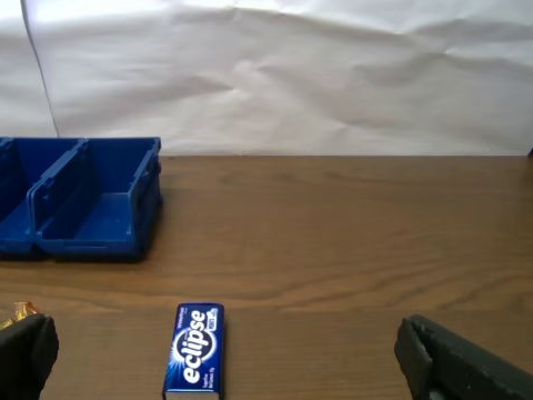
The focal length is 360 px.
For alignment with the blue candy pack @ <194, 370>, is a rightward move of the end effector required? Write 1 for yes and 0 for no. 0
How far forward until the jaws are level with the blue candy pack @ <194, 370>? 8.9 cm
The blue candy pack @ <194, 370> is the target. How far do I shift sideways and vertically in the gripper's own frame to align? 2.7 cm to the left, then 14.2 cm down
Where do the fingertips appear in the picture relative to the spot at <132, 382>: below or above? above
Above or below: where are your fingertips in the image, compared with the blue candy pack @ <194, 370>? above
